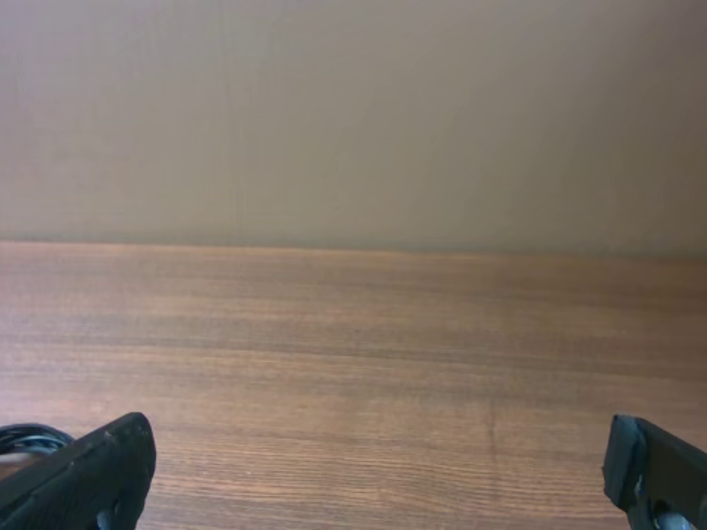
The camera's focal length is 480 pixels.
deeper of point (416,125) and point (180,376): point (416,125)
